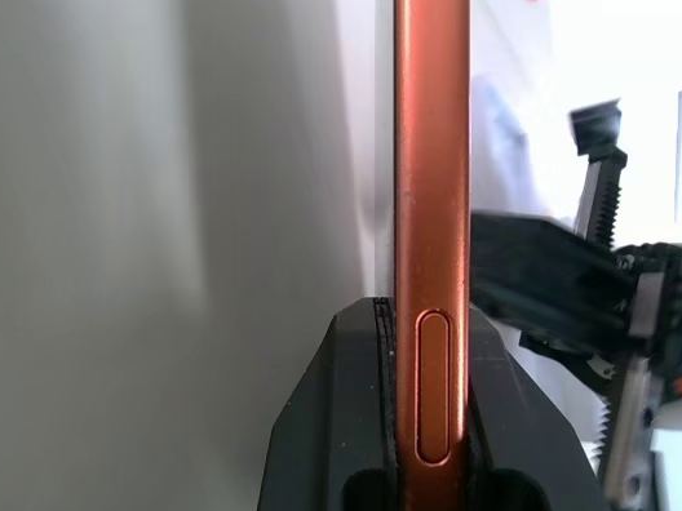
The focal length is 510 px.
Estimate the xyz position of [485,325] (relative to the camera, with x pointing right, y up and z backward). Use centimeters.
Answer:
(2.2, -1.1, -7.9)

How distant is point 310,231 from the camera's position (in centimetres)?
12.4

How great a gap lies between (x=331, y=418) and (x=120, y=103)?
63 millimetres

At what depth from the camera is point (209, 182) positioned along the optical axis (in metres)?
0.099

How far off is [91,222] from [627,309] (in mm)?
138

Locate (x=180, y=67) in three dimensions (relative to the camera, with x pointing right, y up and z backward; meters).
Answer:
(-0.030, 0.035, -0.097)

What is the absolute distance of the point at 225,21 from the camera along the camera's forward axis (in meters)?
0.109

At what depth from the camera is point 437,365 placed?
0.061 metres

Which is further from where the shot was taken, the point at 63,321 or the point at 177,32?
the point at 177,32

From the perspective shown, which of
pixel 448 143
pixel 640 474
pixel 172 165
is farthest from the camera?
pixel 640 474

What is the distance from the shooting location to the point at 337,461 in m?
0.056

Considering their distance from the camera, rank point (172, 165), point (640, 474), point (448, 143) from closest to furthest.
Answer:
point (448, 143), point (172, 165), point (640, 474)

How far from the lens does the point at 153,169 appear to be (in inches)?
3.53

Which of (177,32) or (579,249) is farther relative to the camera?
(579,249)

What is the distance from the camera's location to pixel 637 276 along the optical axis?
0.144m

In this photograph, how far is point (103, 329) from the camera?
79mm

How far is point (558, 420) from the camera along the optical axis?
6.2 centimetres

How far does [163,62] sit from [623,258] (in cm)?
13.2

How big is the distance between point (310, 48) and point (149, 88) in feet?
0.192

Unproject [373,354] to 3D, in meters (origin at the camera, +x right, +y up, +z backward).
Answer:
(0.005, -0.014, -0.072)

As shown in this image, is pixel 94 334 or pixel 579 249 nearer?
pixel 94 334

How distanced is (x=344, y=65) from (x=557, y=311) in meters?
0.093

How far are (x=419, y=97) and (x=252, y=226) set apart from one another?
52mm
